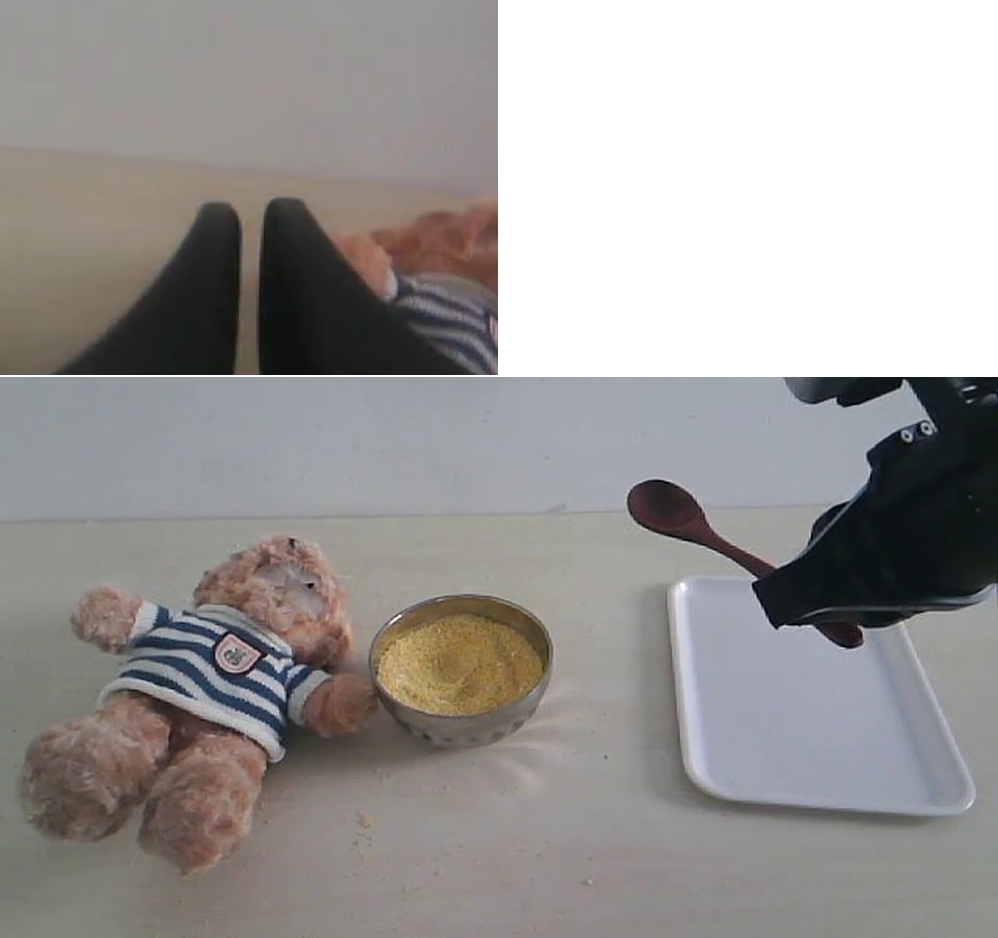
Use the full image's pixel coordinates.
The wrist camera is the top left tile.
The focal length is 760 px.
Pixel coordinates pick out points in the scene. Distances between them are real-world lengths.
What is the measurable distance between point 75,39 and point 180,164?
0.160 metres

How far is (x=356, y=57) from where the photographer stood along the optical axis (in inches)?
27.35

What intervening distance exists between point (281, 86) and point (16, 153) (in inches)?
11.07

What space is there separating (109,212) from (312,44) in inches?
9.37

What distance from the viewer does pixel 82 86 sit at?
2.426 feet

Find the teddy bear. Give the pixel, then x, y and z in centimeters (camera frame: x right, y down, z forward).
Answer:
[474, 285], at (13.0, 5.6, 45.6)

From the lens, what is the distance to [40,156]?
77.7 cm

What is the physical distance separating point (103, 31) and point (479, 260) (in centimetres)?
41.4

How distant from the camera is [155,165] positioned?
30.42 inches

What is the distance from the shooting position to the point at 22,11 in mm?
711

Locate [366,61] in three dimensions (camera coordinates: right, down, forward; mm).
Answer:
(109, -115, 695)

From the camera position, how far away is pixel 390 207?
72.2cm

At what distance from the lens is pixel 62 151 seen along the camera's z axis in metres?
0.776

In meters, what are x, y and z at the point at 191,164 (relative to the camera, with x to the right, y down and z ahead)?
(-0.057, -0.023, 0.765)

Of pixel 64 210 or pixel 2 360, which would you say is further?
pixel 64 210

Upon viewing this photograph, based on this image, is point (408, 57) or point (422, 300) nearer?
point (422, 300)

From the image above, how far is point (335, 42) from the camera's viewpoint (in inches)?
27.19

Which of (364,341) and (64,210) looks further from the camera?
(64,210)
